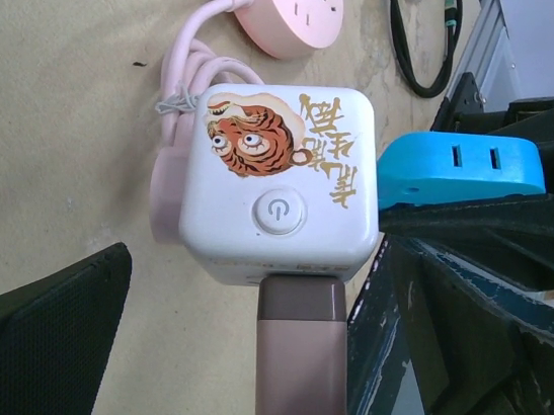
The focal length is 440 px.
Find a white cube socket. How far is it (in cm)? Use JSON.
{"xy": [279, 217], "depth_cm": 11.9}
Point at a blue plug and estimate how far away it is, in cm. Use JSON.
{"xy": [440, 167], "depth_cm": 13.5}
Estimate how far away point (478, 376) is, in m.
0.088
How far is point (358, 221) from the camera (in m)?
0.120
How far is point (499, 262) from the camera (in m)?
0.174
